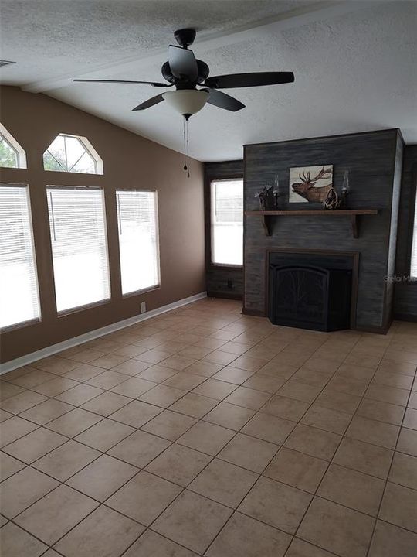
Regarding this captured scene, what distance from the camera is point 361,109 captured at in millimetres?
3863

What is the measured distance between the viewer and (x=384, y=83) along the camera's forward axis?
325 centimetres

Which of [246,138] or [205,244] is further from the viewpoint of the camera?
[205,244]

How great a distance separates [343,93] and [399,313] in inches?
125

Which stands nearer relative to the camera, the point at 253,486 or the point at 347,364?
the point at 253,486

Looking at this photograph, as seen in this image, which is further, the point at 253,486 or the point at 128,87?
the point at 128,87

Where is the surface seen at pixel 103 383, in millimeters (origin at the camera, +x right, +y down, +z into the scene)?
(-960, 960, 3574)

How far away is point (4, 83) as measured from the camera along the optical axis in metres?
3.54

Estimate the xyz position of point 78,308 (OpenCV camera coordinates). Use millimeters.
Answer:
(-1518, 347, 4547)

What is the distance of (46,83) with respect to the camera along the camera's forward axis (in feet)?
11.6

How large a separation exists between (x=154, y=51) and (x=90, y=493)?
118 inches

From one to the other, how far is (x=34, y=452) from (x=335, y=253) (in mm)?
3875

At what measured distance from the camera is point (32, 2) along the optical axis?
2182 mm

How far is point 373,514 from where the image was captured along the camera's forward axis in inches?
80.0

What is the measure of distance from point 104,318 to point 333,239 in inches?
120

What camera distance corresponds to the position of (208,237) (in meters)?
6.72

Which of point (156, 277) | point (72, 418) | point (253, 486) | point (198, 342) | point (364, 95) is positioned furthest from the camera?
point (156, 277)

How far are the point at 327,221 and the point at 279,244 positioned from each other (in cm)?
72

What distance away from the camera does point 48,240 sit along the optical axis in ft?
13.5

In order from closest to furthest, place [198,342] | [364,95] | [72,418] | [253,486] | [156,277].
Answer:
[253,486], [72,418], [364,95], [198,342], [156,277]

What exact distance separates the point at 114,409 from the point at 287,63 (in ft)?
9.96

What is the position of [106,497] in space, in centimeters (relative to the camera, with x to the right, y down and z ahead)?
(-57, 122, 218)

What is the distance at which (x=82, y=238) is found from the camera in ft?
14.8
